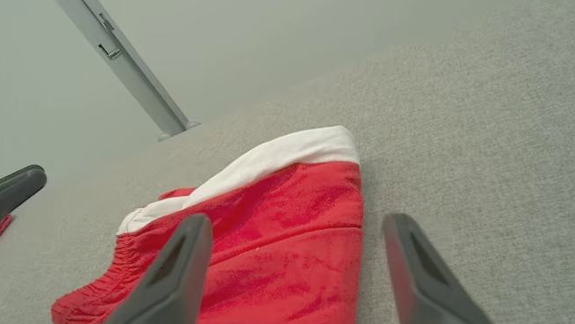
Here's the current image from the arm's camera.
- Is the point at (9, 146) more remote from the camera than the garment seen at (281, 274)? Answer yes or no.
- Yes
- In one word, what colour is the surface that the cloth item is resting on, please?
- Grey
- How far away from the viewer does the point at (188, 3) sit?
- 736 mm
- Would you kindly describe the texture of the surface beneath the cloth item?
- Finely speckled, like woven fabric
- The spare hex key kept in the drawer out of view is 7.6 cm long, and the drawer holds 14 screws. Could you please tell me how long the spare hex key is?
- The spare hex key is 7.6 cm long.
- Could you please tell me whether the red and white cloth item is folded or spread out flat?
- Folded or bunched up
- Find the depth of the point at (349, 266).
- 207 mm
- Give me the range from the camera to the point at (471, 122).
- 272 mm
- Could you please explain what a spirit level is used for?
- A spirit level is used to check whether a surface is perfectly horizontal or vertical.
